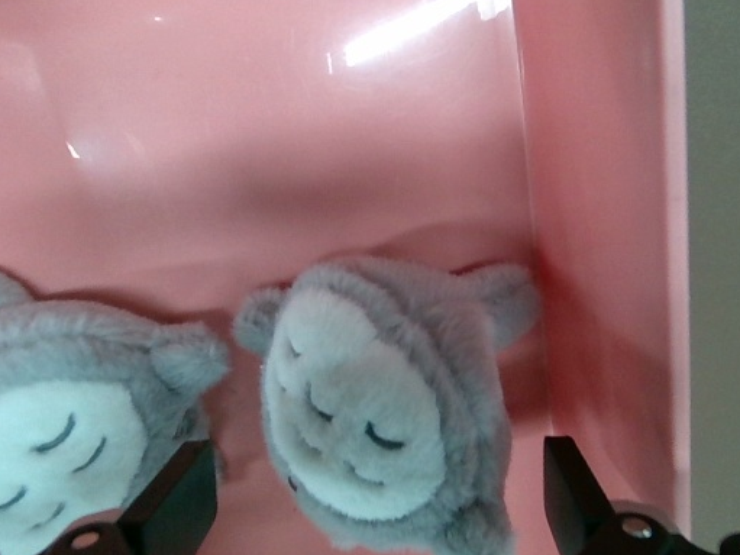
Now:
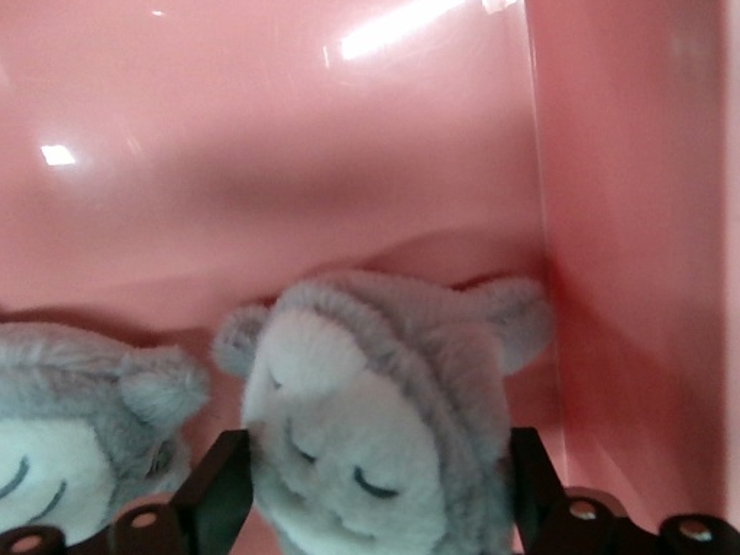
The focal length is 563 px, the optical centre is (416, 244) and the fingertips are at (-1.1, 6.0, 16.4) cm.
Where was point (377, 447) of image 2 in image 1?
[387, 404]
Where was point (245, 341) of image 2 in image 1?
[263, 319]
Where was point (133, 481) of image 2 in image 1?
[163, 441]
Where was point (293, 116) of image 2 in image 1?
[305, 118]
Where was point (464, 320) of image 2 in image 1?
[460, 300]
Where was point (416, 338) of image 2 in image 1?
[418, 313]
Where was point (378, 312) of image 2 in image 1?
[386, 291]
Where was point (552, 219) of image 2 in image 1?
[538, 213]
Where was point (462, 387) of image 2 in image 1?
[459, 355]
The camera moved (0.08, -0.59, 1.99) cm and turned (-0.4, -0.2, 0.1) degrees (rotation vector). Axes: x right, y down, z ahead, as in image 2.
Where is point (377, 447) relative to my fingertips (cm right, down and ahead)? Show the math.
In image 1: (387, 404)
Lens distortion: small
Without the rotation = (387, 404) rotated by (0.4, 0.2, -0.1) degrees = (389, 400)
Disparity in y = 400 - 447 = -47 px
Pixels from centre = 400 - 244 = 156 px
Depth = (focal length * move down - pixels from centre * move ahead) / disparity = (563 * (-0.59) - 156 * 1.99) / (-47) = (-332.17 - 310.44) / (-47) = -642.61 / (-47) = 13.7 cm
Right of the camera = (x - centre x) * depth / focal length = (377 - 416) * 13.7 / 563 = -0.9 cm
Down from the camera = (y - centre y) * depth / focal length = (447 - 244) * 13.7 / 563 = 4.9 cm
Offset = (right, down, depth) - fingertips = (-0.9, 4.9, 13.7) - (-1.1, 6.0, 16.4) = (0.2, -1.1, -2.7) cm
Would closing now pinch that exact spot? maybe
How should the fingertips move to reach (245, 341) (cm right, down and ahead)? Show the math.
In image 1: (263, 319)
Lens distortion: small
Without the rotation = (263, 319) rotated by (0.4, 0.2, -0.1) degrees = (265, 315)
Disparity in y = 315 - 341 = -26 px
Pixels from centre = 315 - 244 = 71 px
Depth = (focal length * move down - pixels from centre * move ahead) / disparity = (563 * (-0.59) - 71 * 1.99) / (-26) = (-332.17 - 141.29) / (-26) = -473.46 / (-26) = 18.2 cm
Right of the camera = (x - centre x) * depth / focal length = (245 - 416) * 18.2 / 563 = -5.5 cm
Down from the camera = (y - centre y) * depth / focal length = (341 - 244) * 18.2 / 563 = 3.1 cm
Offset = (right, down, depth) - fingertips = (-5.5, 3.1, 18.2) - (-1.1, 6.0, 16.4) = (-4.4, -2.9, 1.8) cm
Would closing now pinch that exact spot? no
